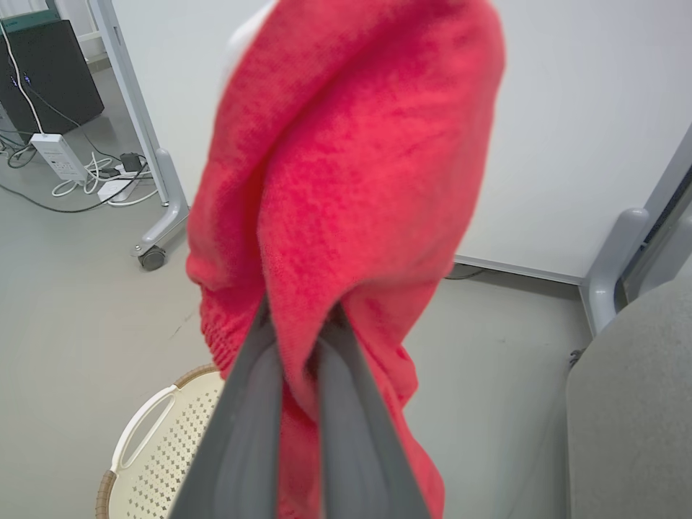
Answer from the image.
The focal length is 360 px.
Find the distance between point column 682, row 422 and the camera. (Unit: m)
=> about 0.283 m
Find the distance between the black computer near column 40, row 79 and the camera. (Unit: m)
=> about 1.365 m
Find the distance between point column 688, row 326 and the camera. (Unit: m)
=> about 0.331 m
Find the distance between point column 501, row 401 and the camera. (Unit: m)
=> about 0.606 m
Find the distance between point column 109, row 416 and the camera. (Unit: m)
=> about 0.561 m
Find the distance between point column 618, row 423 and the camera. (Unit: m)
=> about 0.356 m
